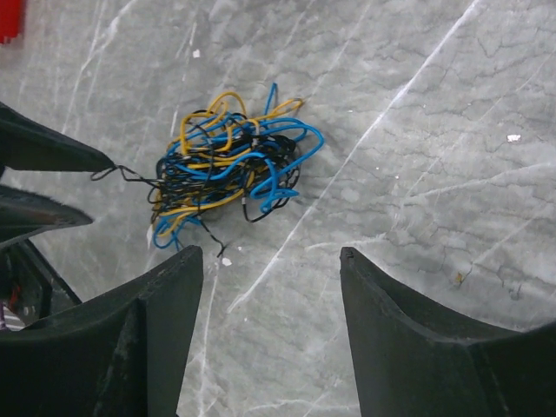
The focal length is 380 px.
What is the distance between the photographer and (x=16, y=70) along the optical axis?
480mm

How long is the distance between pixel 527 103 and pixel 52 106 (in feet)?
1.450

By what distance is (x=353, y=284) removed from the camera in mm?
116

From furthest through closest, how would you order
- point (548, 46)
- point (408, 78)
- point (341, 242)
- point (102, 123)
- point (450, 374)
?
1. point (102, 123)
2. point (341, 242)
3. point (408, 78)
4. point (548, 46)
5. point (450, 374)

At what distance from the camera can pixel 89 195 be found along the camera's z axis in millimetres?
363

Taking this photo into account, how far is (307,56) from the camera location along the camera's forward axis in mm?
201

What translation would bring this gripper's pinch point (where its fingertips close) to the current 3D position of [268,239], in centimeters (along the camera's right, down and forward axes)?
(-0.2, 0.0, 7.3)

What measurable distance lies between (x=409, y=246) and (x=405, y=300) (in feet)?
0.281

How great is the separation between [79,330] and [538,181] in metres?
0.154

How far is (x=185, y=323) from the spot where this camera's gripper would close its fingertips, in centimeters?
4.3

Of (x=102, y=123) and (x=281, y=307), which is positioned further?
(x=102, y=123)

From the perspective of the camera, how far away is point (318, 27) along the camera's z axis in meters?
0.197

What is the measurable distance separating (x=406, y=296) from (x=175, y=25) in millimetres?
261

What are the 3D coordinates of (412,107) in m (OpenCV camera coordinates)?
(0.060, -0.045, 0.167)

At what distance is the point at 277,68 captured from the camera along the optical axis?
214 millimetres

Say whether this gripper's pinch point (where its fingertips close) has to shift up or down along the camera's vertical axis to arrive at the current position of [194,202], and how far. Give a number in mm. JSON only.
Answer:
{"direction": "up", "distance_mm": 21}

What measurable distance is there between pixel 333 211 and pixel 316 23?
0.327 feet

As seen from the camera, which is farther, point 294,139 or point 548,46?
point 294,139

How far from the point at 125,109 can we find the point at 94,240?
129mm

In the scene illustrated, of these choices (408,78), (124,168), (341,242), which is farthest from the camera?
(124,168)

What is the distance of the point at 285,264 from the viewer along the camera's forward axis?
21.5cm

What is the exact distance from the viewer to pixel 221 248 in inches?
9.78

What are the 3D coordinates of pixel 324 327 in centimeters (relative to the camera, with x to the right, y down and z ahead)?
(2.5, 6.3, 20.0)

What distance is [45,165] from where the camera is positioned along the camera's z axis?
20.3cm

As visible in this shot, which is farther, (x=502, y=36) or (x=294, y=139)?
(x=294, y=139)

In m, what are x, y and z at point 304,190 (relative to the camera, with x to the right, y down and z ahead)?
(0.014, -0.010, 0.205)

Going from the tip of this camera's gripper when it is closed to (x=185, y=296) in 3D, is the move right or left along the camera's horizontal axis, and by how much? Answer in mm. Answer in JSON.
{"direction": "left", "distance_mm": 27}
